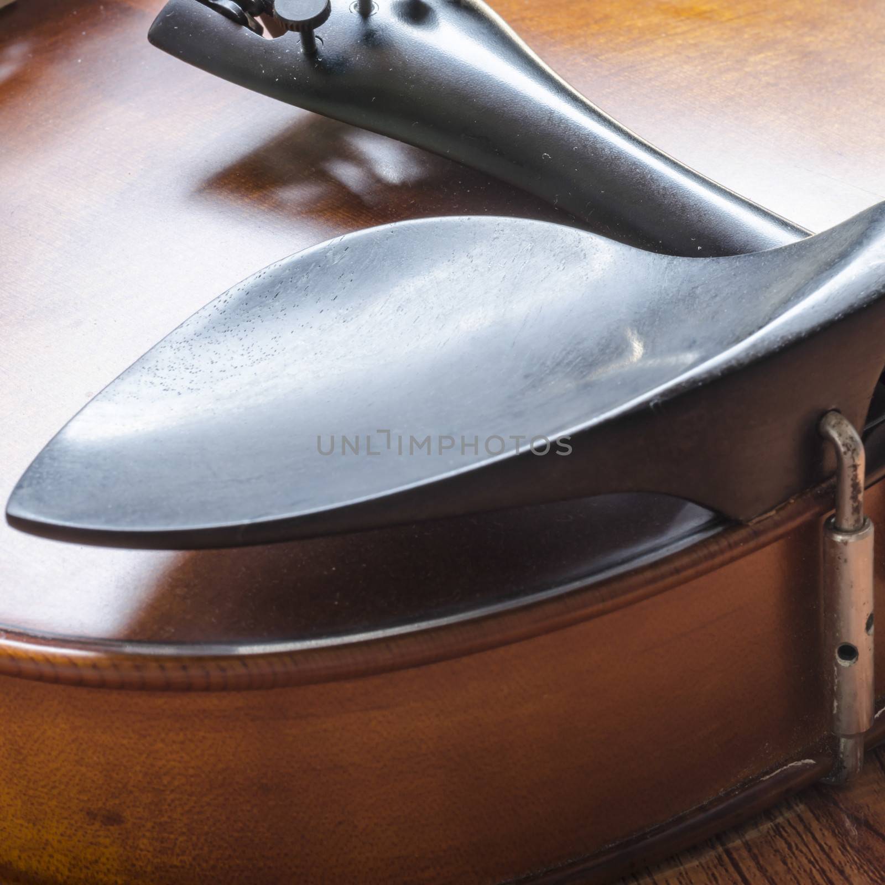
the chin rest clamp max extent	4 cm
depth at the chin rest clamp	19 cm
